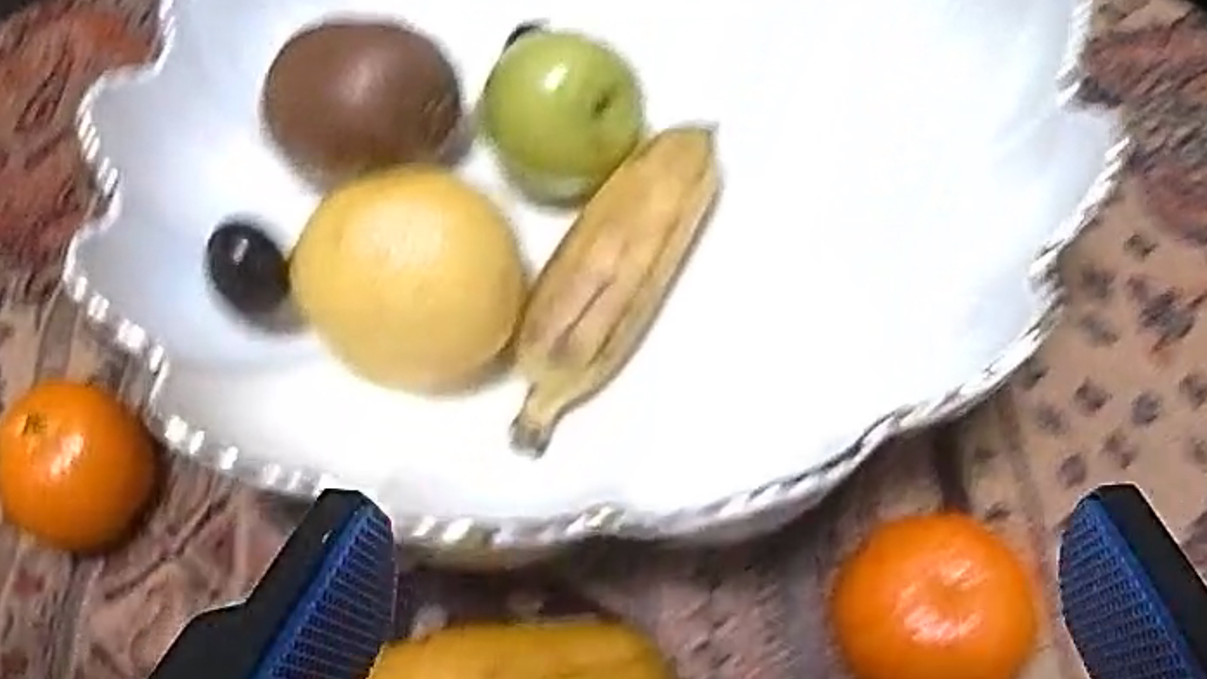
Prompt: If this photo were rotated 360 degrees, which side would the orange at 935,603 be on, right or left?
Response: Right

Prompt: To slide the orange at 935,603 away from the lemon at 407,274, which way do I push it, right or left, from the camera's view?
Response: Right

